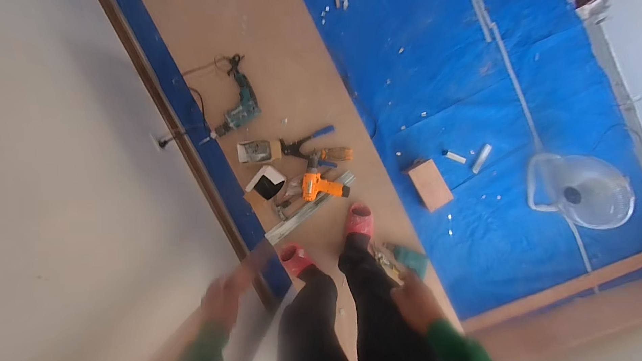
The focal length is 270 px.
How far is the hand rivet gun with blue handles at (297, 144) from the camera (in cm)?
116.2
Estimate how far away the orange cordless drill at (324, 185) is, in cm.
115.4
